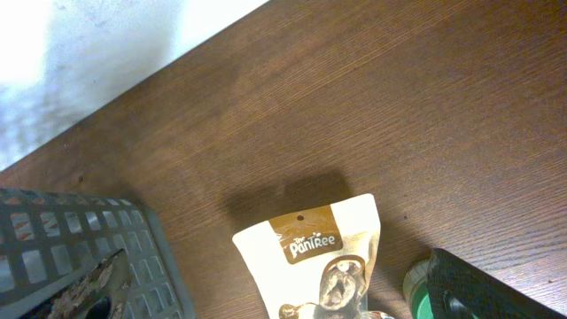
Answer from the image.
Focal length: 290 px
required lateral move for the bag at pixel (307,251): right
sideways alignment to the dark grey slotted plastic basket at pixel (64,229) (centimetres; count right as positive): -20.7
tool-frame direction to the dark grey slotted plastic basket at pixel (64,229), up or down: down
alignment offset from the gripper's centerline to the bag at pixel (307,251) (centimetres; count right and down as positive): [2.9, 15.9]
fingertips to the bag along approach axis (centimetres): 18.1
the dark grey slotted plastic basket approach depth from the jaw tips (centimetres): 14.4
